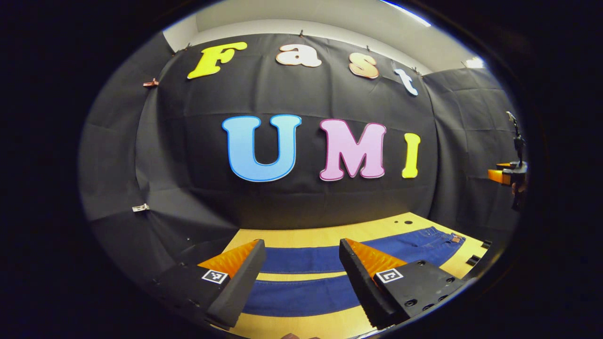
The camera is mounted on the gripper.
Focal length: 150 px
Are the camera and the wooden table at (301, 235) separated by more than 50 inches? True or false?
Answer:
false
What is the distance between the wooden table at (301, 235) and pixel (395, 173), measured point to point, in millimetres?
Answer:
624 millimetres
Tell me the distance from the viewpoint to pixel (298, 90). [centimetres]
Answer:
58.8 centimetres
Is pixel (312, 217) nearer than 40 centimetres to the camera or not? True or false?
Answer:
false
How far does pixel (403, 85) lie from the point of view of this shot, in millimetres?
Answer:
636 millimetres
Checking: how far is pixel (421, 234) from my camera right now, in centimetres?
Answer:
54.7 centimetres
